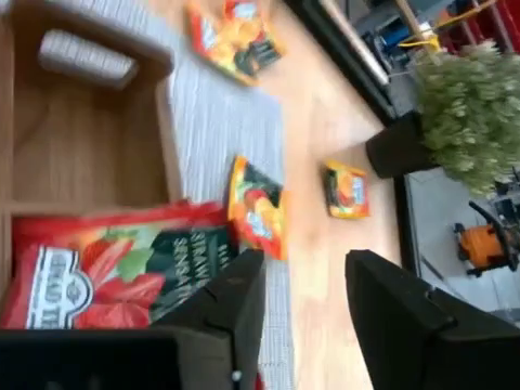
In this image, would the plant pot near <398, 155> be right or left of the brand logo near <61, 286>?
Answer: right
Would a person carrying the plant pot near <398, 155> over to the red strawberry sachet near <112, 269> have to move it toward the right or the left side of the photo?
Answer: left
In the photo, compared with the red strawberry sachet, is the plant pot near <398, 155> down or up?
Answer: up
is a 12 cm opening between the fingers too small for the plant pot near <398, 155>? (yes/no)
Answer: No.
